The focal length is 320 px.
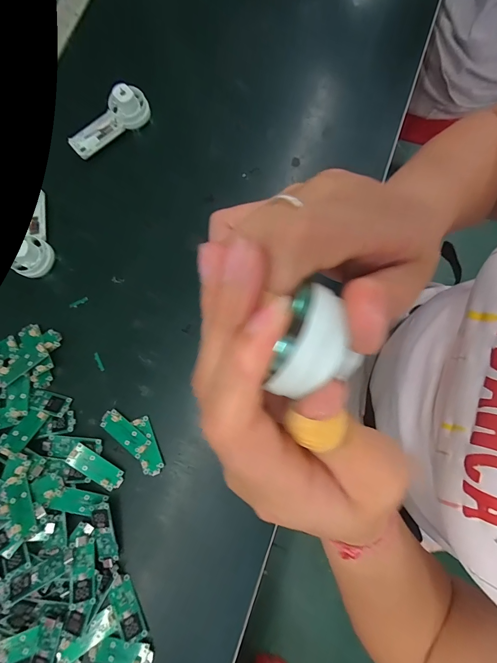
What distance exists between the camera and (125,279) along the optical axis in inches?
12.86

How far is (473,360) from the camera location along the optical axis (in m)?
0.183

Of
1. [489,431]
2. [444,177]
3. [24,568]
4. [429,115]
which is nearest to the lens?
[489,431]

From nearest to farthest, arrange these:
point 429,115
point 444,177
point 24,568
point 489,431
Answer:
point 489,431, point 444,177, point 24,568, point 429,115

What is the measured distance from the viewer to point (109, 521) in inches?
10.68

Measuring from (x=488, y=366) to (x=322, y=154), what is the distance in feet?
0.878

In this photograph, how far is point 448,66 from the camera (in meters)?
0.527

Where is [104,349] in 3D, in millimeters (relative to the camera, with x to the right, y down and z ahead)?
(-139, 17, 309)

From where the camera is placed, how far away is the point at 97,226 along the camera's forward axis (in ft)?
1.117

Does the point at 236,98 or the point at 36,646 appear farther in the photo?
the point at 236,98

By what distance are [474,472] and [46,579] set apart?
12.24 inches

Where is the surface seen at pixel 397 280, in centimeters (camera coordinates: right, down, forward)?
(5.7, -2.0, 12.2)

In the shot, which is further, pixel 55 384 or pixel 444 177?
pixel 55 384

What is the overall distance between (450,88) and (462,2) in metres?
0.107

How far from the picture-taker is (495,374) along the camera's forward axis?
16.4 cm

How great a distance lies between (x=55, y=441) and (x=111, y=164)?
0.288 metres

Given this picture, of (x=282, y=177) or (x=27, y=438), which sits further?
(x=282, y=177)

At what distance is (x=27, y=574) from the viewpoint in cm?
25.2

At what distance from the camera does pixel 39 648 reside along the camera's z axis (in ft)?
0.839

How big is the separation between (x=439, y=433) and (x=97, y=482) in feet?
0.891

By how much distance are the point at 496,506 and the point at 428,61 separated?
686 millimetres

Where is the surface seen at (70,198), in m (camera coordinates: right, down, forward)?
(-0.188, -0.140, 0.336)

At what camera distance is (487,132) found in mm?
238
